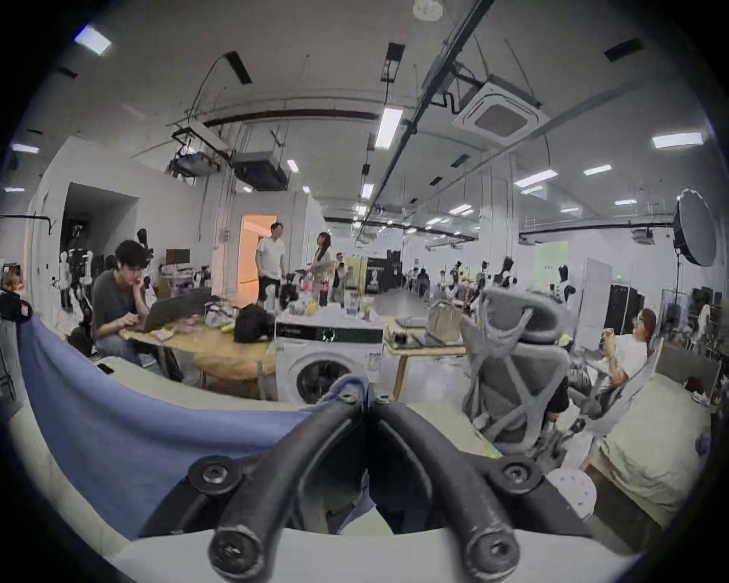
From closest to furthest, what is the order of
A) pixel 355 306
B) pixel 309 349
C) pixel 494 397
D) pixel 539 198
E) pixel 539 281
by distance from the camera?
pixel 494 397 → pixel 309 349 → pixel 355 306 → pixel 539 281 → pixel 539 198

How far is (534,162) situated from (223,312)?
26.192ft

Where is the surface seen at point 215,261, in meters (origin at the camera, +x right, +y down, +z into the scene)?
(-4.017, -0.812, 4.916)

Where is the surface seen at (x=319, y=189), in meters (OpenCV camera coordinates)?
(-1.693, -3.829, 7.443)

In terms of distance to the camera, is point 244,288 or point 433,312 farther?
point 244,288

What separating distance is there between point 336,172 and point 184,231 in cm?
563.5

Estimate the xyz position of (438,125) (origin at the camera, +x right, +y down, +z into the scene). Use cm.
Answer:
(197.4, -442.5, 441.2)

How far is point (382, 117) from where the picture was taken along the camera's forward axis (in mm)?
2532

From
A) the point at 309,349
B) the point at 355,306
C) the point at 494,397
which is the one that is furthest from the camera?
the point at 355,306

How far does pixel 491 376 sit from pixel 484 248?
19.690ft

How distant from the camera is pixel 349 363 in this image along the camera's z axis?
3.706ft

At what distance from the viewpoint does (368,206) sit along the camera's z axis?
25.147 feet

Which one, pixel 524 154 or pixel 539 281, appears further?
pixel 524 154

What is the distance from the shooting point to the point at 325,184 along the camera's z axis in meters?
7.463

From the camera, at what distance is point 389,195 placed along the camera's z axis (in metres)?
7.943

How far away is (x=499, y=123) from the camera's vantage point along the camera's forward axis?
1.899m

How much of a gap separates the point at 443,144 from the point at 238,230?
6624mm

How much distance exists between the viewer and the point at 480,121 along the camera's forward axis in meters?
2.013

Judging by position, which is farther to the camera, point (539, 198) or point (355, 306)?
point (539, 198)

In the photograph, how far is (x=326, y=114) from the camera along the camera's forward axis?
274.8cm

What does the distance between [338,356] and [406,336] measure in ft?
1.364

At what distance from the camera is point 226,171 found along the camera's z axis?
4.552m

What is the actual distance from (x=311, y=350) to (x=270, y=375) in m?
0.364
